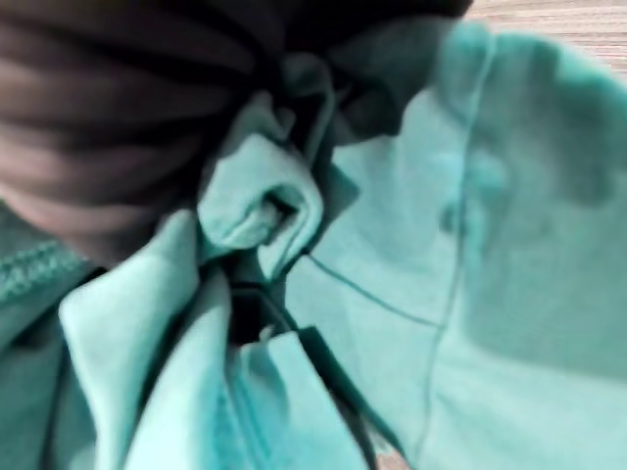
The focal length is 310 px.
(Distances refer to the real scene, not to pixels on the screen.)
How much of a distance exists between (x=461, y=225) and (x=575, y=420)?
0.05 metres

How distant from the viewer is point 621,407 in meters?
0.07

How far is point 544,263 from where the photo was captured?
84mm

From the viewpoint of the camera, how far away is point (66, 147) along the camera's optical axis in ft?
0.22

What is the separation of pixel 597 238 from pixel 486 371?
45 mm

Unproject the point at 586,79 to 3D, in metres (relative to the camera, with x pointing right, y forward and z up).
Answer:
(0.076, 0.083, 0.047)

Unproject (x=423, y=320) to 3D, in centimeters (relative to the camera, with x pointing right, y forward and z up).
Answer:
(3.2, 8.4, -1.8)

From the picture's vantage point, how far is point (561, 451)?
71 mm

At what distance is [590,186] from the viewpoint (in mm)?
83

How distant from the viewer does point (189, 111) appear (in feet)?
0.24

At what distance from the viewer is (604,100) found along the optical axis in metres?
0.08

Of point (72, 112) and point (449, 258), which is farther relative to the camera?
point (449, 258)

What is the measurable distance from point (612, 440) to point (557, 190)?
0.06 meters

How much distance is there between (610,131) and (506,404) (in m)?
0.08

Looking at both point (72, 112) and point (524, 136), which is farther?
point (524, 136)

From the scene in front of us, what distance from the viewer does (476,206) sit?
0.09 meters

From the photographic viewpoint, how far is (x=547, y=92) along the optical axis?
3.44 inches

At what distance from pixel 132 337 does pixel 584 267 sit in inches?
4.34

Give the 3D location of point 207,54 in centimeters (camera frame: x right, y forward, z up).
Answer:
(-2.3, 7.0, 4.5)
